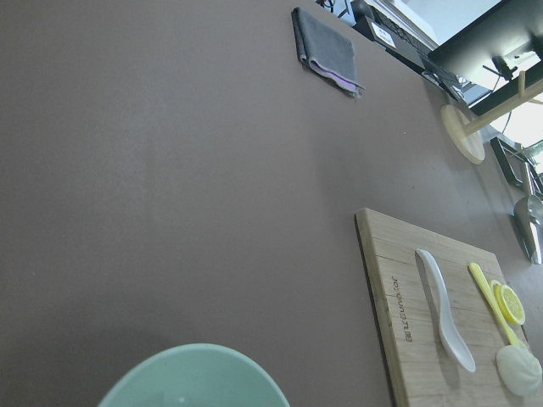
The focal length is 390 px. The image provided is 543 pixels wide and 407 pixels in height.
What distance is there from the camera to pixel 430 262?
47.7cm

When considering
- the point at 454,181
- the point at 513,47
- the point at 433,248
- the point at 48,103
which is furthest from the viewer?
the point at 513,47

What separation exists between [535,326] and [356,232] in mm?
441

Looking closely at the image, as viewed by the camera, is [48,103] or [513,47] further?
[513,47]

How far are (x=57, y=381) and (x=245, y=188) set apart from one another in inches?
8.60

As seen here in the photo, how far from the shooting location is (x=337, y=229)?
442mm

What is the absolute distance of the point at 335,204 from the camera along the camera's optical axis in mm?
462

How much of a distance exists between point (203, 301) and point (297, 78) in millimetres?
354

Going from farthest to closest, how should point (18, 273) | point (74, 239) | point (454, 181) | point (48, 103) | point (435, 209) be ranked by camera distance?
point (454, 181), point (435, 209), point (48, 103), point (74, 239), point (18, 273)

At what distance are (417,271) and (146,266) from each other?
1.083ft

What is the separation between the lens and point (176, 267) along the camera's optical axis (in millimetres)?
297

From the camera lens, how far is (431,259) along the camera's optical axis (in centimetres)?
48.0

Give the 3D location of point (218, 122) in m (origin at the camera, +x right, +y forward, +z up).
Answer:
(-0.054, 0.398, 0.084)

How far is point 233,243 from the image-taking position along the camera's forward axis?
34.1cm

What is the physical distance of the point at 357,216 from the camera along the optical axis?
47.2 centimetres

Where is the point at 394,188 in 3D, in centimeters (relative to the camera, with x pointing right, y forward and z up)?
(17.8, 57.3, 2.5)

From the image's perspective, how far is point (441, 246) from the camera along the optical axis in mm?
549

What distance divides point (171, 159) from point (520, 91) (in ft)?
2.58

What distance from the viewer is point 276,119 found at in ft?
1.52

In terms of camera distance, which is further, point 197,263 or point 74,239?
point 197,263

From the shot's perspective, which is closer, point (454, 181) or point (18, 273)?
point (18, 273)

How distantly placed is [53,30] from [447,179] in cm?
64.2

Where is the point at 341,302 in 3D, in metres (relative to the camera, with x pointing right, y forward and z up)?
(0.069, 0.393, -0.096)
